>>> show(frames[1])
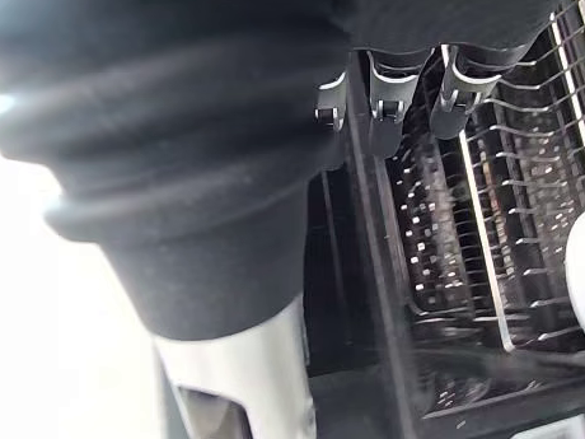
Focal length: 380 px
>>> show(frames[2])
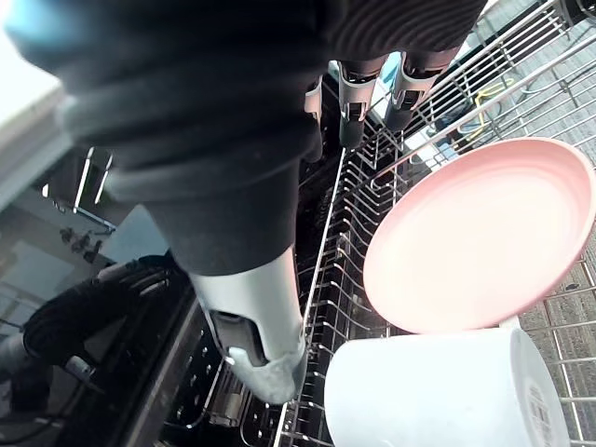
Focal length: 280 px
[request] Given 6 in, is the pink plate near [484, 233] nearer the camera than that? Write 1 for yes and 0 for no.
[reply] 0
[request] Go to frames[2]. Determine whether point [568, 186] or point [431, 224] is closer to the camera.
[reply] point [568, 186]
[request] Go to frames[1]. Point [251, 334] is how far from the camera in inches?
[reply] approximately 3 in
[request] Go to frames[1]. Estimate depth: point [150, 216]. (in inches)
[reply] approximately 2 in
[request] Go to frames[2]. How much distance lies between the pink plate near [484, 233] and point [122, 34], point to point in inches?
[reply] approximately 12 in
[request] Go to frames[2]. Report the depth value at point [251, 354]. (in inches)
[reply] approximately 3 in
